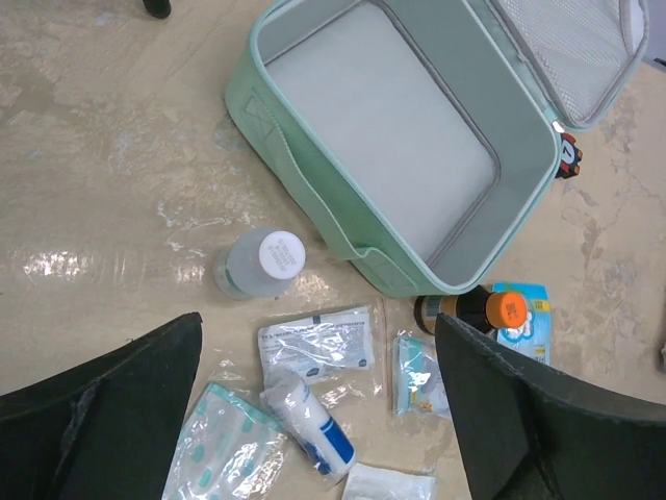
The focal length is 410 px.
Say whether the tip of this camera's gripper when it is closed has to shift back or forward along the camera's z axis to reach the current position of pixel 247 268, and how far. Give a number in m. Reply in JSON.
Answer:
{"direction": "forward", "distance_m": 0.094}

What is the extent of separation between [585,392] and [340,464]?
0.267 meters

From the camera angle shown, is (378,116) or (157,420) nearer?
(157,420)

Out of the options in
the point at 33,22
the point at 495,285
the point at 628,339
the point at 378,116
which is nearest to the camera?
the point at 33,22

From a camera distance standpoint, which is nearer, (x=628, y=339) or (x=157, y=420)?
(x=157, y=420)

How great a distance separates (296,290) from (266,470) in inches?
5.47

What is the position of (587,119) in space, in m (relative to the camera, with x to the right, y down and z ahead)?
(0.250, -0.135, 0.404)

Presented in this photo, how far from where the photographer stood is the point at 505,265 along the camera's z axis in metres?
0.450

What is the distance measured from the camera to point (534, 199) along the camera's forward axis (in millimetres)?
367

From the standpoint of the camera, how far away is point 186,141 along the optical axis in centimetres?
31.5

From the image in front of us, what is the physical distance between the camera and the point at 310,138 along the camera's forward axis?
0.887 feet

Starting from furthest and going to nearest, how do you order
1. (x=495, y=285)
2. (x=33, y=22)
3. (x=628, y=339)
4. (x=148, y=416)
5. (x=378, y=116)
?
(x=628, y=339), (x=495, y=285), (x=378, y=116), (x=33, y=22), (x=148, y=416)

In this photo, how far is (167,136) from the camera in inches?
12.17

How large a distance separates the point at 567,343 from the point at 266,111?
0.430 meters

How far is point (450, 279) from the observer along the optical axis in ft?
1.103

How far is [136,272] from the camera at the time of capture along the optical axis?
0.287 meters

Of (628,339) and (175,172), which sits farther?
(628,339)

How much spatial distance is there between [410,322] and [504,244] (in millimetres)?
111

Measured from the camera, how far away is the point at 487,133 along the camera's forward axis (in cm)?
44.1

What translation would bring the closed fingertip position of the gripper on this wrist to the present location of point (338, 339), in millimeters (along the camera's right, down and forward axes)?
(7, 47, 189)

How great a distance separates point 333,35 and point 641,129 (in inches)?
21.02

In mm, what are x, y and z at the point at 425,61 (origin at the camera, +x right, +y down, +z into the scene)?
(90, -202, 426)

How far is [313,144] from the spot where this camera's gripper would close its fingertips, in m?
0.159

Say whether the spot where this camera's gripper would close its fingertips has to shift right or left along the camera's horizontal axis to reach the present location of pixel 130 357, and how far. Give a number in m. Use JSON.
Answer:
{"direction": "left", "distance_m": 0.043}

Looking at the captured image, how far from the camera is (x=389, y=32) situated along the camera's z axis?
0.413 meters

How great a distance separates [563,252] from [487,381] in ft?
1.536

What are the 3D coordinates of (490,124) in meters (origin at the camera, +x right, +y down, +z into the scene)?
(0.161, -0.137, 0.430)
